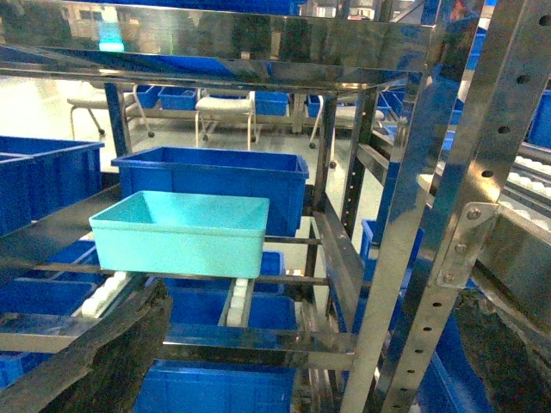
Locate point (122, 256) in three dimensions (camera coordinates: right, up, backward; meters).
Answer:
(-0.294, -0.083, -0.637)

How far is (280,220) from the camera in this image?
877mm

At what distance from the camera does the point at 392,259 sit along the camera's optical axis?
1.310ft

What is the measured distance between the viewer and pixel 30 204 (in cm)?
82.1

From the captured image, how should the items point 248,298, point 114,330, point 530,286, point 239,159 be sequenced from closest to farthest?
point 114,330
point 530,286
point 248,298
point 239,159

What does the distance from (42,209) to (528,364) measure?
40.67 inches

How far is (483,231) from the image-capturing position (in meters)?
0.411

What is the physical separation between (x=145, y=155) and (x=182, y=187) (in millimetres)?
225

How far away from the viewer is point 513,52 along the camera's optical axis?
318 mm

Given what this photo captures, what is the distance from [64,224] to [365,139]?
2.710ft

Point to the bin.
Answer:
(176, 233)

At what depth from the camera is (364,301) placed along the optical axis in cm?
46.0

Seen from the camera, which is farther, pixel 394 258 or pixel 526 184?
pixel 526 184

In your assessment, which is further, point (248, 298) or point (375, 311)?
point (248, 298)

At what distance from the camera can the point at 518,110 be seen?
1.125ft

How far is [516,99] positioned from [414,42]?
0.135 meters

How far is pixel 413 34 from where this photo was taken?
284mm

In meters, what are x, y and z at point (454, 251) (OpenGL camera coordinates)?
(0.214, -0.049, -0.427)
